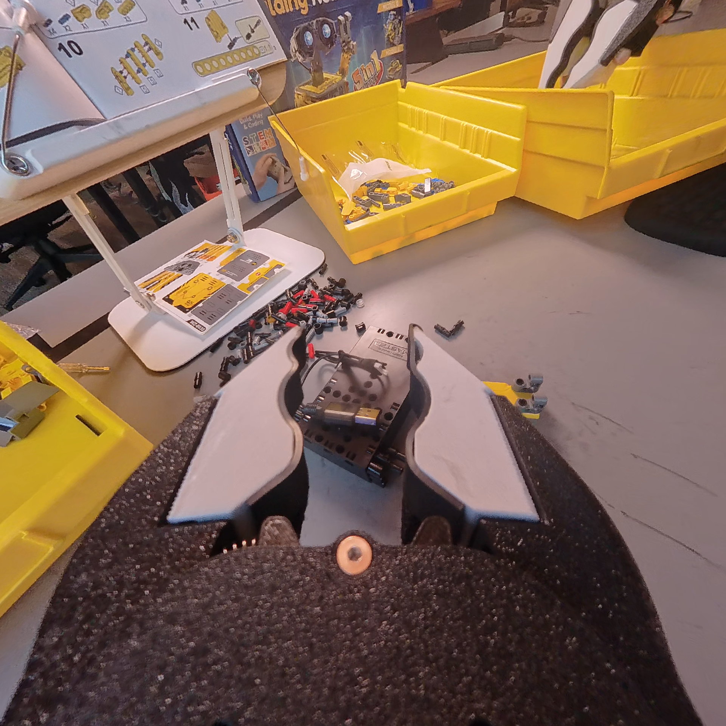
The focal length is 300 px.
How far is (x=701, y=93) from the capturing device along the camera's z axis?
1.064 feet

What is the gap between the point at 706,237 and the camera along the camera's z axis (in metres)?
0.27

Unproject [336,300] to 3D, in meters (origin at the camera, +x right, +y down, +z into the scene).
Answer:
(-0.027, -0.063, 0.308)

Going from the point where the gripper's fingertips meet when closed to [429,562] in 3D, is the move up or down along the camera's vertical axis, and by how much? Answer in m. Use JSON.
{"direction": "down", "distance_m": 0.048}

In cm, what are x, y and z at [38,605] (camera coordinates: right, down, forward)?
(-18.8, 14.0, 17.6)

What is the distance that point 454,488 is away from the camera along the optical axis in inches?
2.66

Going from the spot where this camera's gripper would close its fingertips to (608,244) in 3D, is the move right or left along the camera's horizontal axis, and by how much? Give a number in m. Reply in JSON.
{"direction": "right", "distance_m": 0.246}

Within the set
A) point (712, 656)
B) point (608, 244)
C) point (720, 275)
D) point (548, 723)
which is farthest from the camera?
point (608, 244)

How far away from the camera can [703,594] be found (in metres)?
0.14

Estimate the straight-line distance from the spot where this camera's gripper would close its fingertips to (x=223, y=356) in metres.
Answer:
0.19

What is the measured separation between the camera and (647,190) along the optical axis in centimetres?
30.0

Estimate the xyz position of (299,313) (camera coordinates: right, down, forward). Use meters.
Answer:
(-0.062, -0.048, 0.296)

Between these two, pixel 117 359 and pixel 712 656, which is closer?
pixel 712 656

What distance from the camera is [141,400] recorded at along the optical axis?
0.27 m

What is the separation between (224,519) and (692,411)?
26.7 centimetres

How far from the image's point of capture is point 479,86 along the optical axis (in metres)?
0.43

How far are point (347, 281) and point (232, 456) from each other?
0.28 m

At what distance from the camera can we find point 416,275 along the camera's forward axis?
1.054 feet

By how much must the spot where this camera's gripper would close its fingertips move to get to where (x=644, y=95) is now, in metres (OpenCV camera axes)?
(0.339, -0.308, 0.214)

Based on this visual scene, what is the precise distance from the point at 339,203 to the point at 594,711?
49.2 cm

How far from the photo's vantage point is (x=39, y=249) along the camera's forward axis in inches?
65.40

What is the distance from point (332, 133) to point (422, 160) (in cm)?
14.5

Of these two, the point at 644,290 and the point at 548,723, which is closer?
the point at 548,723

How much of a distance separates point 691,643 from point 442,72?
928 mm

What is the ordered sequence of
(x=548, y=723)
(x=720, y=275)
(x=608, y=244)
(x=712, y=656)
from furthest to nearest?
(x=608, y=244)
(x=720, y=275)
(x=712, y=656)
(x=548, y=723)

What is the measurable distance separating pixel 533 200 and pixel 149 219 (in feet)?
8.54

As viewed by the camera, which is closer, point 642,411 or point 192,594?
point 192,594
